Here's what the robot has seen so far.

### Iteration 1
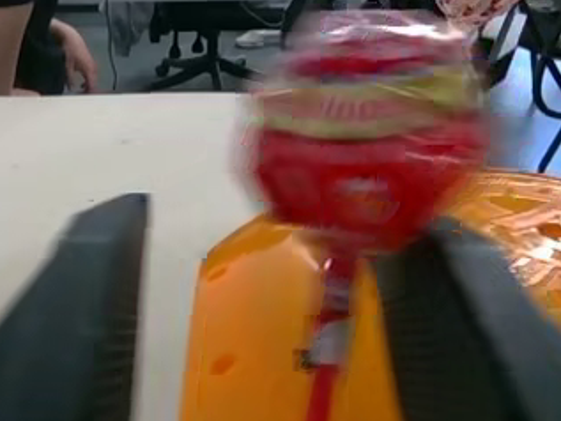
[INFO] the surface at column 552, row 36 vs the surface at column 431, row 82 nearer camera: The surface at column 431, row 82

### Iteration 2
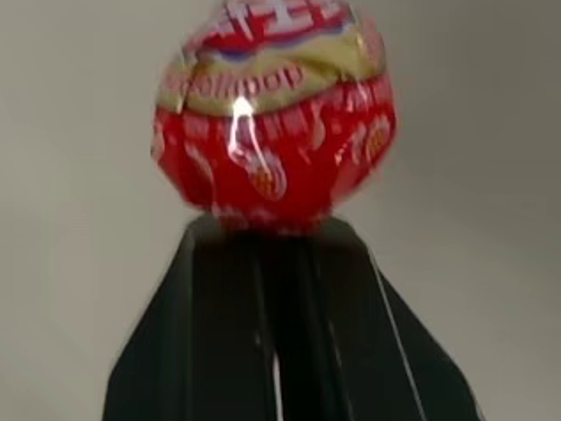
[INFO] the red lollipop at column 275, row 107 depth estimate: 7.6 cm
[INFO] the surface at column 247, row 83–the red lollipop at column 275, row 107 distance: 0.4 cm
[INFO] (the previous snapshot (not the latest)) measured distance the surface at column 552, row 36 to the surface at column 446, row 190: 38.8 cm
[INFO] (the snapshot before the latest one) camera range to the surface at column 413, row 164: 8.3 cm
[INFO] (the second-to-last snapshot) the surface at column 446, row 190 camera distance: 8.4 cm
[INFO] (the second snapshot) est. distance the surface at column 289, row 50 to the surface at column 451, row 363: 3.7 cm
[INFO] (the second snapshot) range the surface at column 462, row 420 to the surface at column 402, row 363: 0.7 cm
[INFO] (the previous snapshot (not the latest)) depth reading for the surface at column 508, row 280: 8.0 cm
